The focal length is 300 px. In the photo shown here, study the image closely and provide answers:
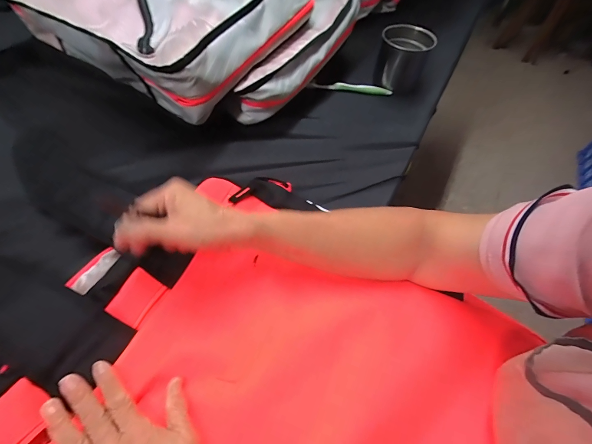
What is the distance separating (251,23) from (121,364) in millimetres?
482

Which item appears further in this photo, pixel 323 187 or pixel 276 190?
pixel 323 187

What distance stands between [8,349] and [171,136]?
1.143ft

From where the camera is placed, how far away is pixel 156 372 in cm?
30.5

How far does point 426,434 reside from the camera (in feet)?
0.978

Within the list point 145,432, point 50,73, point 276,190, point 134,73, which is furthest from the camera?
point 50,73

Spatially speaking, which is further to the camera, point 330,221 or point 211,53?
point 211,53

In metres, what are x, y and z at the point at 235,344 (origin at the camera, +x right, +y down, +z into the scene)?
(-0.065, 0.132, 0.320)

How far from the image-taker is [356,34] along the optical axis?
2.849 ft

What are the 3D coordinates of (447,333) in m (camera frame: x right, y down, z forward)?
(0.175, 0.129, 0.343)

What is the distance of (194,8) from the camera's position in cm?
49.7

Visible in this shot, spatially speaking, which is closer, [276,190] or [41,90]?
[276,190]

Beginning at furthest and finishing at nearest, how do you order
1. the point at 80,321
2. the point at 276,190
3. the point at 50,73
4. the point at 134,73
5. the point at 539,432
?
the point at 50,73 > the point at 134,73 > the point at 276,190 > the point at 80,321 > the point at 539,432

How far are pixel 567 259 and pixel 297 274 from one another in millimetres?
236

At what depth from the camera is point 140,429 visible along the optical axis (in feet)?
0.868

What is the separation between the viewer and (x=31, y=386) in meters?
0.267

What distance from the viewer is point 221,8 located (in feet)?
1.608

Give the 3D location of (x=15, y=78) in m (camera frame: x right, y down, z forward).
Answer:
(-0.523, -0.267, 0.555)

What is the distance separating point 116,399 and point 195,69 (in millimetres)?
389

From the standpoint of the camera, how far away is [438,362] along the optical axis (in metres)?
0.330

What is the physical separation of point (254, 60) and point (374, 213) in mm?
321

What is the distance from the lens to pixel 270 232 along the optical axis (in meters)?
0.311

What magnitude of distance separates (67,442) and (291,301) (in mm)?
227
